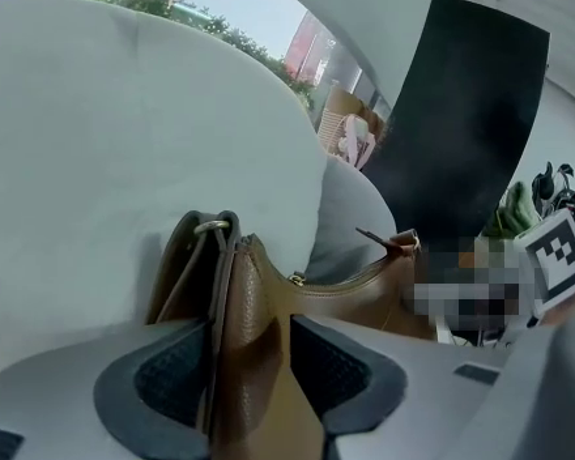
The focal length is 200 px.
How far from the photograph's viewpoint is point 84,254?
6.3 centimetres

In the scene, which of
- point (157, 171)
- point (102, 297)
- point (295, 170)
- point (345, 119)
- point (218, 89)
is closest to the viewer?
point (102, 297)

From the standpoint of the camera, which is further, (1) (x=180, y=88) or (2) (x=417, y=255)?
(2) (x=417, y=255)

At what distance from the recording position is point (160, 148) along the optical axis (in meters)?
0.091

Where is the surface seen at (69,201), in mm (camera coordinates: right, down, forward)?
(-97, -11, 56)

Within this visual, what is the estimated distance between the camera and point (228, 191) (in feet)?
0.420

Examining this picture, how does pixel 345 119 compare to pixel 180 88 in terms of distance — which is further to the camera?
pixel 345 119

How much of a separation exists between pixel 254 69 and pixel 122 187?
153mm

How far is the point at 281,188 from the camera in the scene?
17.6 cm

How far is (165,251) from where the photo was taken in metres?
0.107

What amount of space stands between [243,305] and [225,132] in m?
0.113

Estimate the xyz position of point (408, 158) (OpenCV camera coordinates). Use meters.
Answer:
(0.328, -0.183, 0.481)

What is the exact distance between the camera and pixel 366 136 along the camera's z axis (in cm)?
60.3

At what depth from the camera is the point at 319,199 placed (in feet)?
0.838

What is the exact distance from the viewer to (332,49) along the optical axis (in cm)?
56.4

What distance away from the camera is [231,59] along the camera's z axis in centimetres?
12.6

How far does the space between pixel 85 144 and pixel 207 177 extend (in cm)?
7.2

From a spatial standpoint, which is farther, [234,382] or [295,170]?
[295,170]

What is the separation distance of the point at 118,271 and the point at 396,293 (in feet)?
0.799

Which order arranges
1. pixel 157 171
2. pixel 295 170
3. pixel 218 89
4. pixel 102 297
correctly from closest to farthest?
pixel 102 297
pixel 157 171
pixel 218 89
pixel 295 170

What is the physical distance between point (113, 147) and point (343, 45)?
778 millimetres

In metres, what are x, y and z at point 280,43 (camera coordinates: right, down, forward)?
(0.001, -0.647, 0.526)

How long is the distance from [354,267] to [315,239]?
0.230 feet
